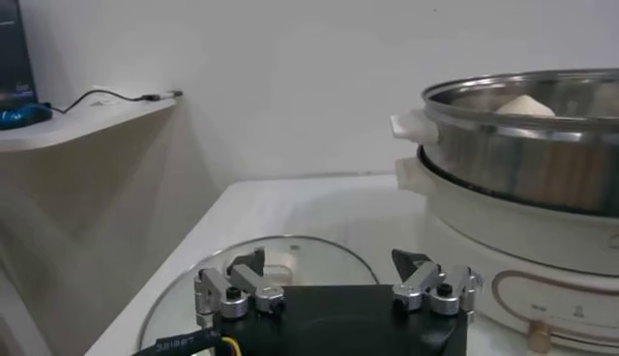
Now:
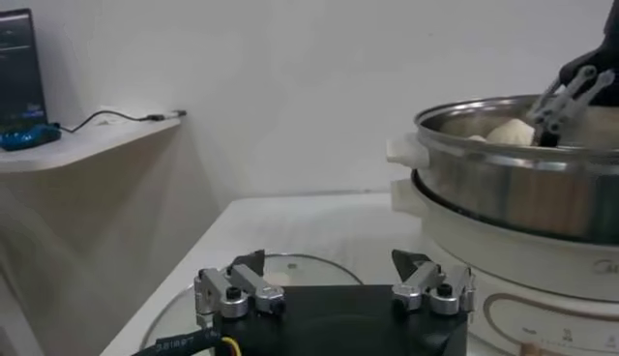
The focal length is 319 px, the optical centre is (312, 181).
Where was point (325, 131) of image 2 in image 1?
[325, 111]
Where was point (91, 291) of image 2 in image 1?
[89, 276]
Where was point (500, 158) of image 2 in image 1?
[512, 129]
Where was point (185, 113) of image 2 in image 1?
[181, 94]
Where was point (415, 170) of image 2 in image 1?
[421, 148]
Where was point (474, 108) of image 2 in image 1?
[483, 85]
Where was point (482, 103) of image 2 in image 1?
[491, 80]
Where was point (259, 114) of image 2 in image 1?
[257, 94]
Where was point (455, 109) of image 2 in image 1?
[463, 86]
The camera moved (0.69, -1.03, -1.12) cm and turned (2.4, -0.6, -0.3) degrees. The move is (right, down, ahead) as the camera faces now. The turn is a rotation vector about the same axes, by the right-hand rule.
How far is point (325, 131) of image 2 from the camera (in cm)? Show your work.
Match in image 1: (325, 111)
Lens distortion: small
Corrected for the turn = (325, 111) rotated by (-2.4, 0.6, 0.3) degrees = (329, 125)
Parallax in y = 125 - 131 = -6 px, too small to triangulate
Depth by eye ≈ 69.2 cm
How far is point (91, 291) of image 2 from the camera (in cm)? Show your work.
Match in image 1: (89, 276)
Lens distortion: small
Corrected for the turn = (89, 276) rotated by (-2.4, 0.6, 0.3) degrees = (90, 289)
Parallax in y = 289 - 291 = -2 px, too small to triangulate
Depth by eye ≈ 90.9 cm
